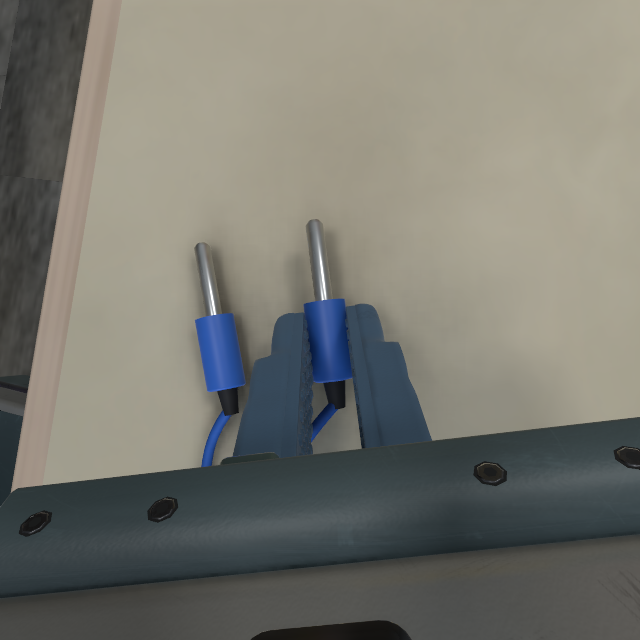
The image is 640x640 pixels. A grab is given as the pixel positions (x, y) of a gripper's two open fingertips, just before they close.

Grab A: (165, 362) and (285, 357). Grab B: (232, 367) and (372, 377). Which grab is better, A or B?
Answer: A

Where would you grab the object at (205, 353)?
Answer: [[174, 354], [274, 353]]

